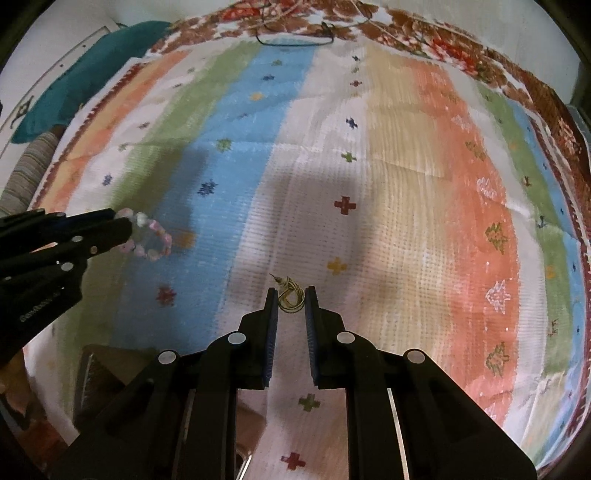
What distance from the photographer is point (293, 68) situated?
12.11 inches

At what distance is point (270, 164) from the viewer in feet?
0.73

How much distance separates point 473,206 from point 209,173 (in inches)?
11.75

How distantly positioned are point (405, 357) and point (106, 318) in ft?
0.85

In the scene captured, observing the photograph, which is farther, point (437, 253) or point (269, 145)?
point (269, 145)

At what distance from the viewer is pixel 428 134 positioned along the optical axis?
0.24m

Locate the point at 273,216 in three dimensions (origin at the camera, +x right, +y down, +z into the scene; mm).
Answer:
(-19, -22, 201)

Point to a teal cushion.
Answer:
(92, 74)

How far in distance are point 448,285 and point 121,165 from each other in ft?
1.40

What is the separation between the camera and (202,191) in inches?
8.64

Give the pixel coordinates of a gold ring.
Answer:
[290, 297]

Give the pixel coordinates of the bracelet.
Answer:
(153, 240)

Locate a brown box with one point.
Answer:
(99, 373)

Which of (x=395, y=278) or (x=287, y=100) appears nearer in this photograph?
(x=395, y=278)

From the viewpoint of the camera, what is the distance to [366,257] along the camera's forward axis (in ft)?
0.60

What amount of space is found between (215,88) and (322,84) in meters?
0.17

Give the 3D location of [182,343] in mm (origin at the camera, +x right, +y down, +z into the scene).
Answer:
(-96, 88, 163)

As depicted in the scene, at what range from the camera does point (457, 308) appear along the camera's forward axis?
0.16 meters

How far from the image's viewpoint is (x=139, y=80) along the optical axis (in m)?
0.37

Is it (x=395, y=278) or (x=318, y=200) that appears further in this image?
(x=318, y=200)

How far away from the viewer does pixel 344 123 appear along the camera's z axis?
24.1cm
